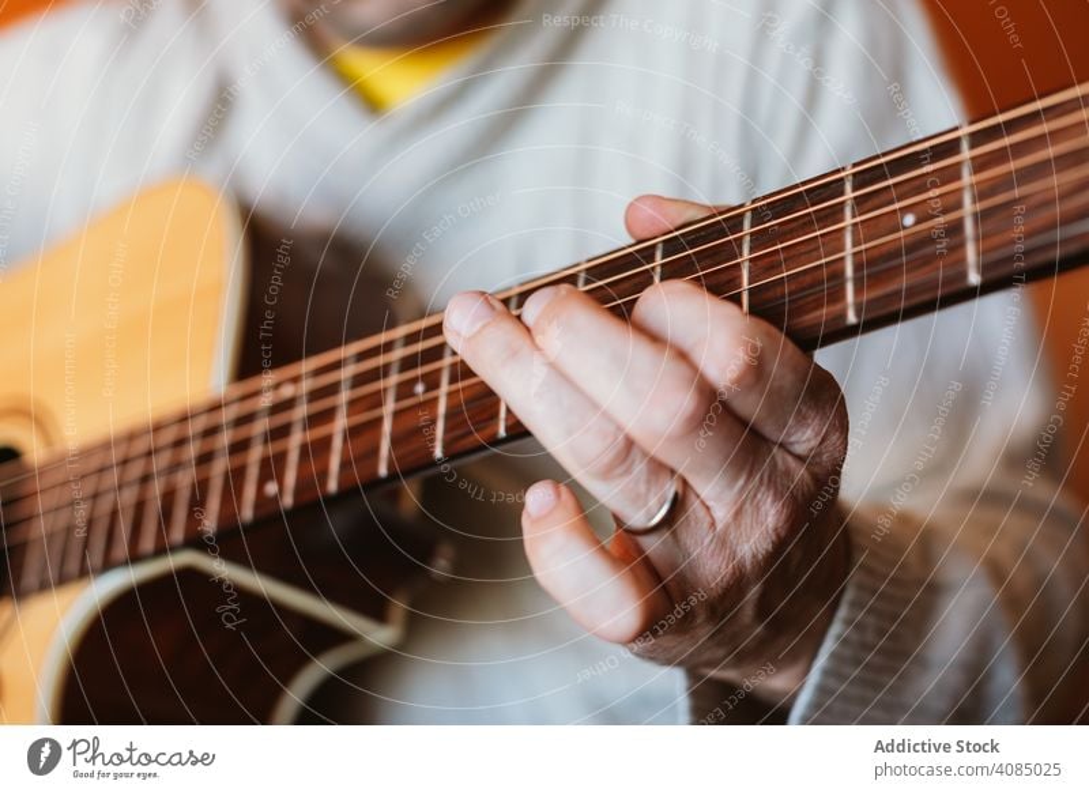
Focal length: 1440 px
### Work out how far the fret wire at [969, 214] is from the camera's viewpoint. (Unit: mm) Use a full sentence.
From the lens, the fret wire at [969, 214] is about 408 mm away.

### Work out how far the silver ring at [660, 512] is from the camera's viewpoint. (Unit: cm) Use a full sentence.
Along the camera's viewing axis, the silver ring at [660, 512] is 46.4 cm out.

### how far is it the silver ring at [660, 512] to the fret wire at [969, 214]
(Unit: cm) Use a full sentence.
The fret wire at [969, 214] lies at a distance from the silver ring at [660, 512] of about 13.4 cm.

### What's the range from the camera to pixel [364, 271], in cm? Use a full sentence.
The camera sees pixel [364, 271] at a depth of 58.0 cm.

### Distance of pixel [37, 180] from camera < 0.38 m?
no

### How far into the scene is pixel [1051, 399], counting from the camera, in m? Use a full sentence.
Relative to the camera, pixel [1051, 399] sits at a depth of 0.484 m.

